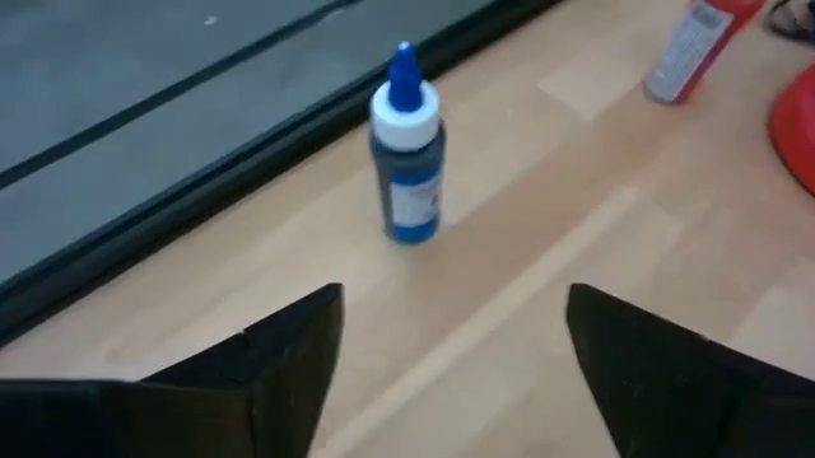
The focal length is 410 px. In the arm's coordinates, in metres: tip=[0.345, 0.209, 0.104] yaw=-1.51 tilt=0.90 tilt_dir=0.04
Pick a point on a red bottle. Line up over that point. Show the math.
Red bottle: pixel (694, 45)
Where the gripper would land: (428, 387)
Error right in the image ≈ 0.163 m
Error up in the image ≈ 0.184 m
Image right, in the arm's axes = (cos(yaw), sin(yaw)) = (cos(-1.51), sin(-1.51)) = (0.061, -0.998)
Image up, in the arm's axes = (-sin(yaw), cos(yaw)) = (0.998, 0.061)
Move = error right · image right + error up · image up = 0.163 · (0.061, -0.998) + 0.184 · (0.998, 0.061) = (0.194, -0.151) m
Target = tip + move = (0.345, 0.209) + (0.194, -0.151) = (0.539, 0.058) m
Distance to move = √(0.194² + (-0.151)²) = 0.246 m
Lined up before moving (within 0.02 m)? 0.246 ≥ 0.02, so no
